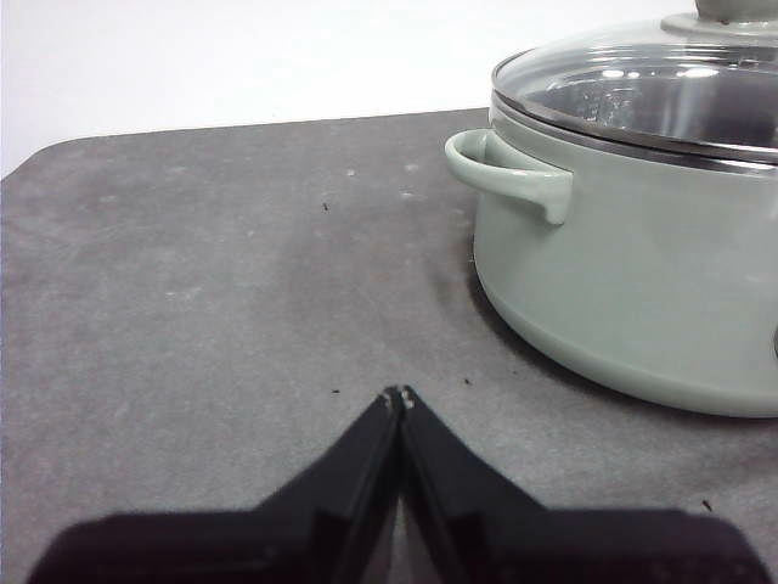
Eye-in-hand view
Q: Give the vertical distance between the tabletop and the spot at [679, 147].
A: It's 0.137 m up.
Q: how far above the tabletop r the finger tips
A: The drop is 0.113 m.
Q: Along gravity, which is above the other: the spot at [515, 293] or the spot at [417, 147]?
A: It's the spot at [515, 293].
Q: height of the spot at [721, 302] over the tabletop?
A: Its height is 0.079 m.
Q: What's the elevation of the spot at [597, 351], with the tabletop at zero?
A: It's 0.039 m up.
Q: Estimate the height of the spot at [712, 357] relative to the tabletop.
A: Its height is 0.052 m.
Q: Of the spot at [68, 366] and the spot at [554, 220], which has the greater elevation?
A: It's the spot at [554, 220].
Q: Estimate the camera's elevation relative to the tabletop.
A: The camera is at 0.208 m.
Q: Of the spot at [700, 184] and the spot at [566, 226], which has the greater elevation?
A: It's the spot at [700, 184].
